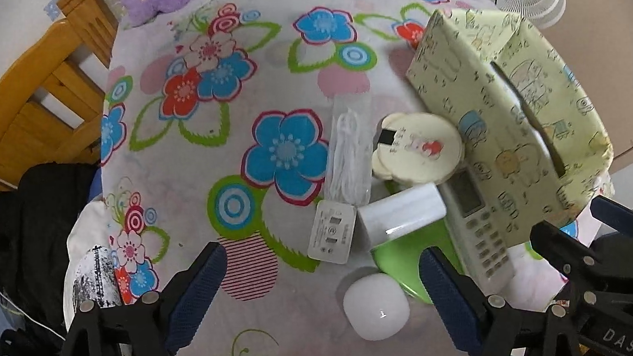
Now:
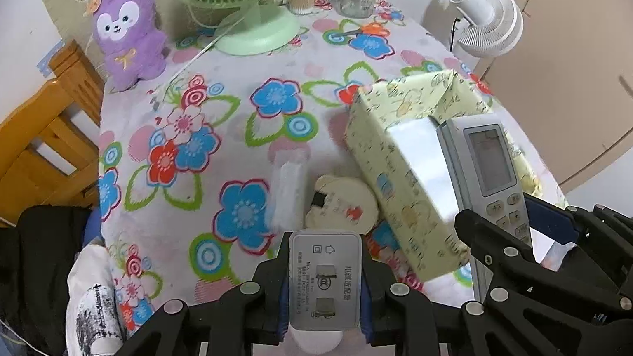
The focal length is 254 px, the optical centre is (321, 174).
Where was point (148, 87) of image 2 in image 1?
[168, 19]
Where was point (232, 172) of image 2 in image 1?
[271, 101]
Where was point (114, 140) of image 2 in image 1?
[124, 75]
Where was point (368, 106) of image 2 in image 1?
[455, 29]
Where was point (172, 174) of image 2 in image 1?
[192, 105]
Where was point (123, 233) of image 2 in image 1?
[124, 178]
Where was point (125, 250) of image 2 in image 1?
[125, 200]
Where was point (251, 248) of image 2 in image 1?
[293, 196]
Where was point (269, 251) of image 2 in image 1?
[317, 200]
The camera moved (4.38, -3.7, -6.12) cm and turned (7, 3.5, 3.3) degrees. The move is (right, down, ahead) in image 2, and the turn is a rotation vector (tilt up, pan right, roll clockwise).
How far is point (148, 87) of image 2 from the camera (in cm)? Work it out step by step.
Match in image 1: (168, 19)
Lens distortion: too large to triangulate
Depth: about 37.2 cm
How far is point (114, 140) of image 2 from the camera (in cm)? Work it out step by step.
Match in image 1: (124, 75)
Lens distortion: too large to triangulate
Depth: about 31.9 cm
